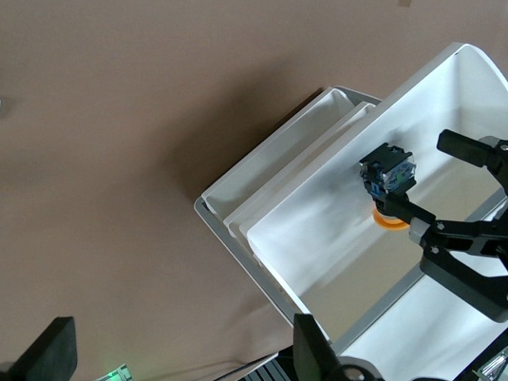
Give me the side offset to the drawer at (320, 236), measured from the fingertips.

4.6 in to the right

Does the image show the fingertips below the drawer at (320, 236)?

yes

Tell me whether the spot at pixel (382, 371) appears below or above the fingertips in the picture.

below

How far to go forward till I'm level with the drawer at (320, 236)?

7.6 in

